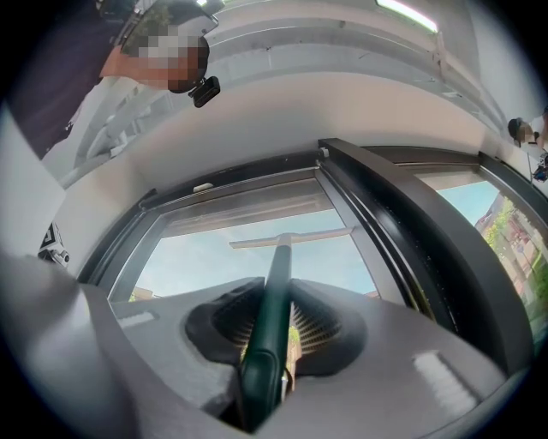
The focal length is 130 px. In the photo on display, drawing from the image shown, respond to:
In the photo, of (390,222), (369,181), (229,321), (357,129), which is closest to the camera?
(229,321)

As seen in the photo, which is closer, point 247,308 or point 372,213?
point 247,308

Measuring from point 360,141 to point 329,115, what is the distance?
0.17 meters

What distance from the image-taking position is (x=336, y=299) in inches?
2.70

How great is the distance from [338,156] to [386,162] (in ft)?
0.41

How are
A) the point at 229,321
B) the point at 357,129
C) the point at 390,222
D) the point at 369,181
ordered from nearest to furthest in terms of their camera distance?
the point at 229,321, the point at 390,222, the point at 369,181, the point at 357,129

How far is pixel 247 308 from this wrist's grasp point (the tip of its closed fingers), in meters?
0.03

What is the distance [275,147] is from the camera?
1.486 ft

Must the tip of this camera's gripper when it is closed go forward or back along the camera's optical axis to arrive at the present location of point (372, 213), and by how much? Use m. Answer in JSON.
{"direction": "forward", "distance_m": 0.067}

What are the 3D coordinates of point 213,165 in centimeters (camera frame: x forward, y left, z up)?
(48.4, 26.1, 21.7)

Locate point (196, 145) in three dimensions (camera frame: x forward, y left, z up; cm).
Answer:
(42.4, 31.6, 28.7)

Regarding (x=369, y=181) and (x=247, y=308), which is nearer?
(x=247, y=308)

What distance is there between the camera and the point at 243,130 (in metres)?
0.41

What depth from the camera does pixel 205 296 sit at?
0.215 feet

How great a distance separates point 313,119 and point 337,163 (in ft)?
0.73

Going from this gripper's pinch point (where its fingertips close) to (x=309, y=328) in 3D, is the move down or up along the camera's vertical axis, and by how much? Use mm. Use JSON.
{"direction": "down", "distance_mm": 28}

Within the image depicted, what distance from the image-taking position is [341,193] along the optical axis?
258 millimetres

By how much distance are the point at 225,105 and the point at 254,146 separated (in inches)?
7.11

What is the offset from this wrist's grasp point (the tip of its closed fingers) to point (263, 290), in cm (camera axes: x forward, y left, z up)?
(-0.4, 0.5, -0.8)

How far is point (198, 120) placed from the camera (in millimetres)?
367

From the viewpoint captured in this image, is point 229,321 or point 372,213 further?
point 372,213

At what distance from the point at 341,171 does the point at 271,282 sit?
0.943ft

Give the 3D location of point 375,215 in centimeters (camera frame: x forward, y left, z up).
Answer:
(16.8, -14.7, 0.4)

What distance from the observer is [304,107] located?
36.1 cm

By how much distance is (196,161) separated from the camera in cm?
46.6

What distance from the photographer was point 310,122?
1.289ft

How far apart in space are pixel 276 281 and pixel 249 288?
2.8cm
